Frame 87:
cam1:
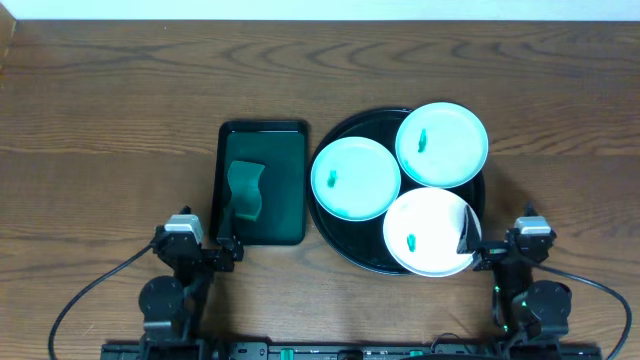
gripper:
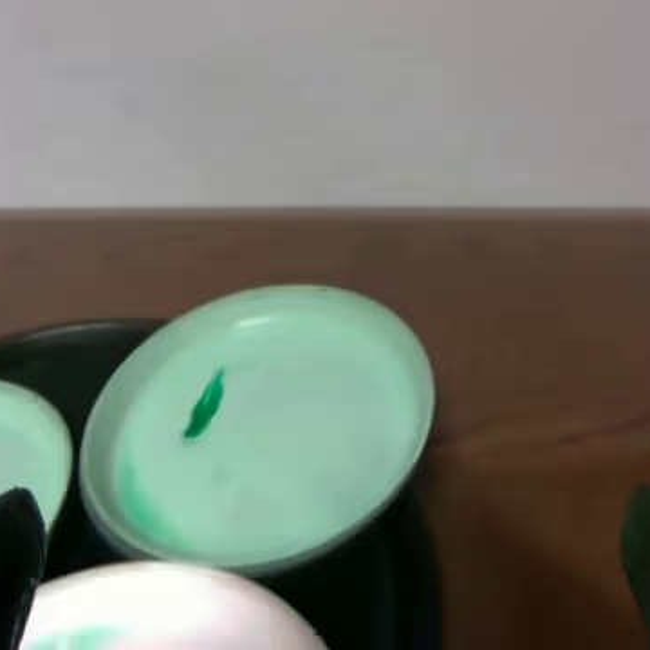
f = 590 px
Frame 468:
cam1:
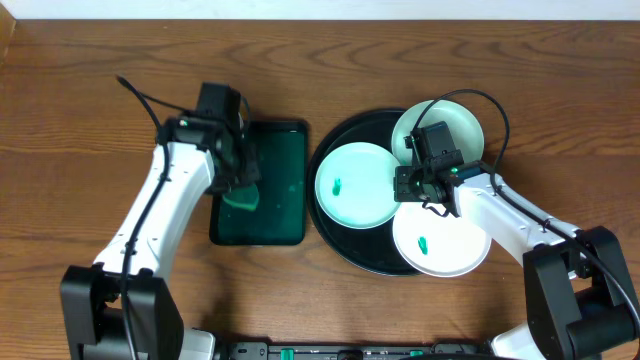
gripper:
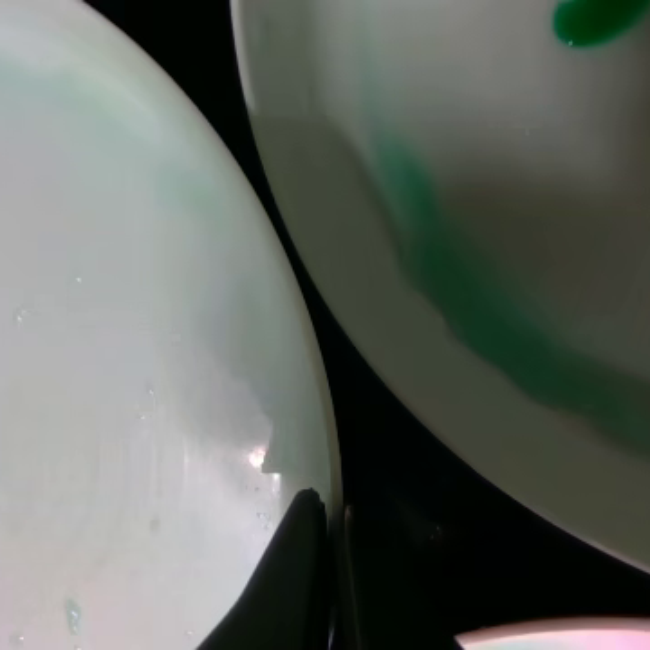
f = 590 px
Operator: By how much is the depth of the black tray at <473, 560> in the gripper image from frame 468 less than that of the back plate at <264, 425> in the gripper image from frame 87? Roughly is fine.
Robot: 0.22 meters
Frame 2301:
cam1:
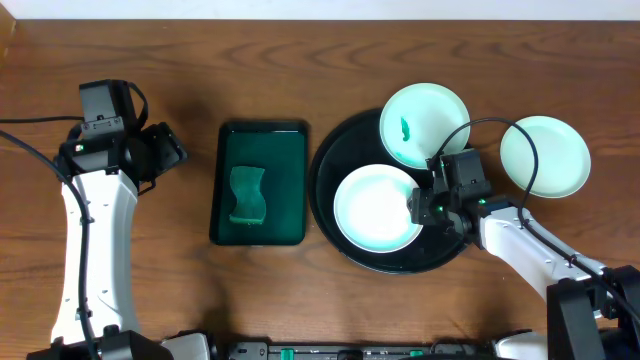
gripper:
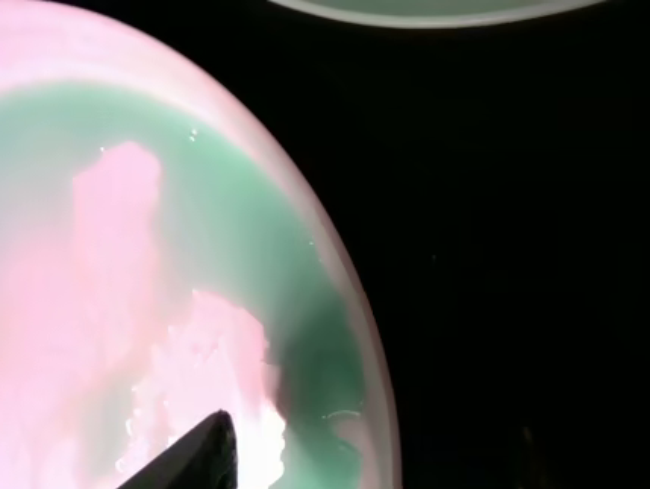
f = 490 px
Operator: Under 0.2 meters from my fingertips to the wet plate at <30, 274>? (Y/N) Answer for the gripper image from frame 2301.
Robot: Y
